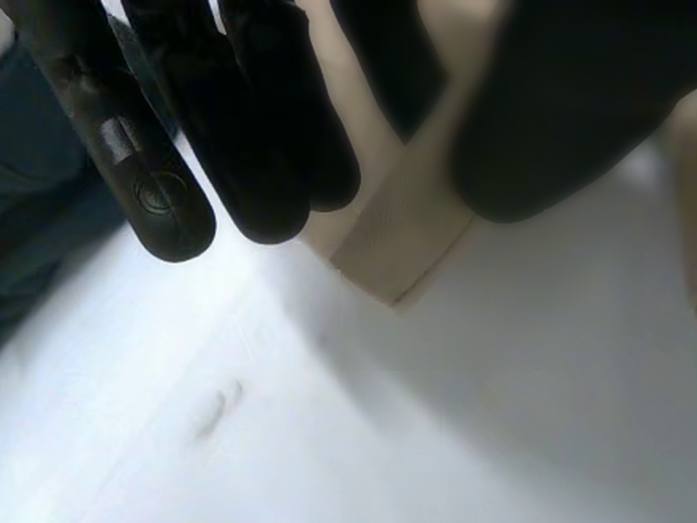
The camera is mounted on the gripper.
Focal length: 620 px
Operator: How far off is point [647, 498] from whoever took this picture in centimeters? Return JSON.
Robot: {"result_cm": 14.3}
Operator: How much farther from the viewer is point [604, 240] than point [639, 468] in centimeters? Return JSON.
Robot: {"result_cm": 2.3}
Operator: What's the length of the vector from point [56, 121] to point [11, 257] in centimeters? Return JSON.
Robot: {"result_cm": 8.2}
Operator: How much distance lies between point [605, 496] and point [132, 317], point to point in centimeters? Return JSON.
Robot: {"result_cm": 21.4}
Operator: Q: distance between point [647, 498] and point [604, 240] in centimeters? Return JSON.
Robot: {"result_cm": 6.5}
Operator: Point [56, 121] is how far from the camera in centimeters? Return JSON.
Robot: {"result_cm": 27.6}
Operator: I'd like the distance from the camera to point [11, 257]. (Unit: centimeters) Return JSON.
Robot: {"result_cm": 31.4}
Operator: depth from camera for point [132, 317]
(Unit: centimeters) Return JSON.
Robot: {"result_cm": 28.5}
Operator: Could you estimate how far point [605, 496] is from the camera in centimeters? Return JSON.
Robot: {"result_cm": 14.7}
